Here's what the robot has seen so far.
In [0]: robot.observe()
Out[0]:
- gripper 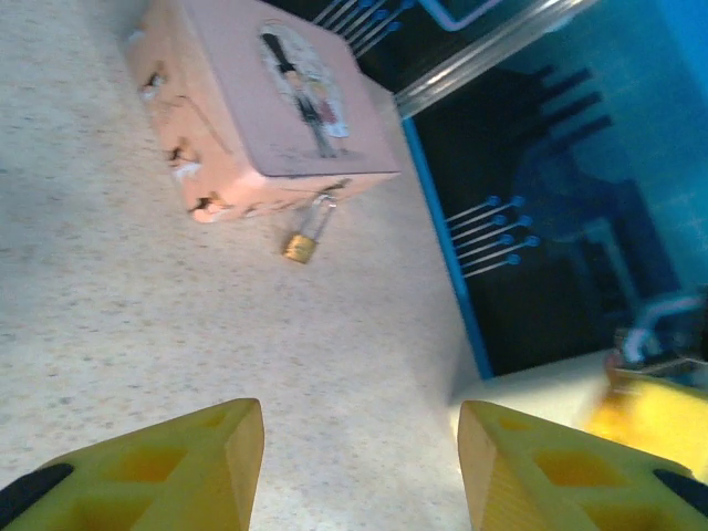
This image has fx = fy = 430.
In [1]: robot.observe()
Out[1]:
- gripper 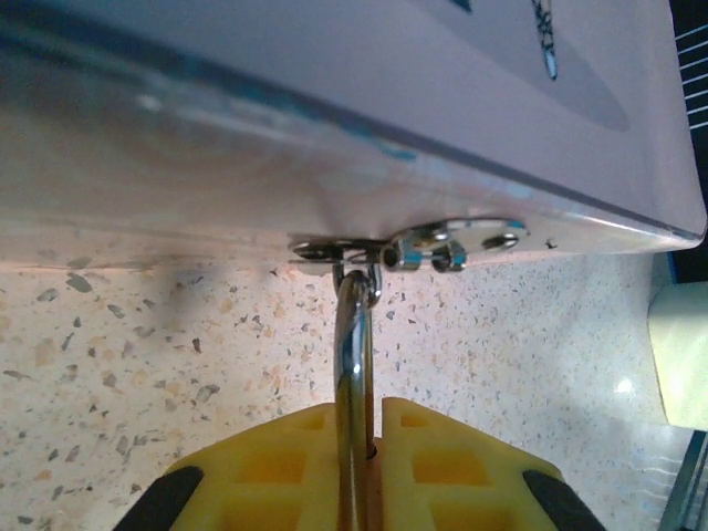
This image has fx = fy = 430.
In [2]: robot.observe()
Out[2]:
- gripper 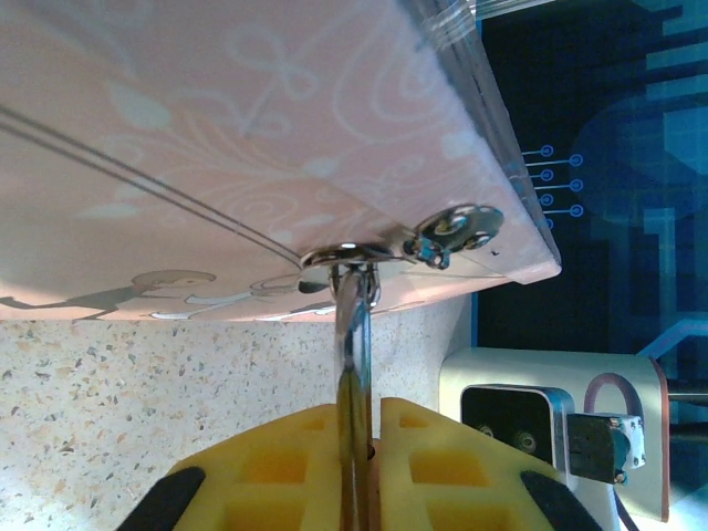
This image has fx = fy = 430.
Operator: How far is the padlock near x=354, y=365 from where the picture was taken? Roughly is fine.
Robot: 2 in
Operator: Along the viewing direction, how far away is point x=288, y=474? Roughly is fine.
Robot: 3 in
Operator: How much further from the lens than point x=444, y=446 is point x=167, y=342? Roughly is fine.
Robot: 4 in
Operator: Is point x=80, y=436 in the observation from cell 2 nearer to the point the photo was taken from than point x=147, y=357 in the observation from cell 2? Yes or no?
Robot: Yes
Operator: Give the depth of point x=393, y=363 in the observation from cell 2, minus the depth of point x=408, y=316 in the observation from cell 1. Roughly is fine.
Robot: 8 in
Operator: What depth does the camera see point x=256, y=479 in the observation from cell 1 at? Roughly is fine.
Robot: 3 in
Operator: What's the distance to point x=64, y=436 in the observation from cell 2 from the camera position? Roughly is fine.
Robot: 5 in
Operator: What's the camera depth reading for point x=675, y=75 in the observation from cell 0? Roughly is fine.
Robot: 24 in
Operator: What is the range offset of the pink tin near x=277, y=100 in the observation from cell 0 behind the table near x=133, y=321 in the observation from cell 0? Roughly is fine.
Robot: 3 in
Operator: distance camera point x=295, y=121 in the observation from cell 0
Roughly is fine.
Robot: 14 in
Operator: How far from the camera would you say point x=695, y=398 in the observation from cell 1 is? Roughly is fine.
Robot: 15 in
